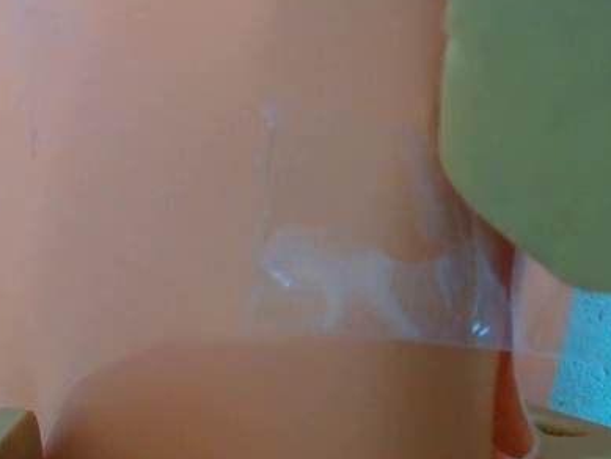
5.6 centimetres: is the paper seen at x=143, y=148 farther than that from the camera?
yes
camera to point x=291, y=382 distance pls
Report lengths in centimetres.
7.3 centimetres
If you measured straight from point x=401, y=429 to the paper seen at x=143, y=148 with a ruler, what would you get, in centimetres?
5.1 centimetres
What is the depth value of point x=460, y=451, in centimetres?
6.8 centimetres
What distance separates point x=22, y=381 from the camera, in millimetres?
94 millimetres
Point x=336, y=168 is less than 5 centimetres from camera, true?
no
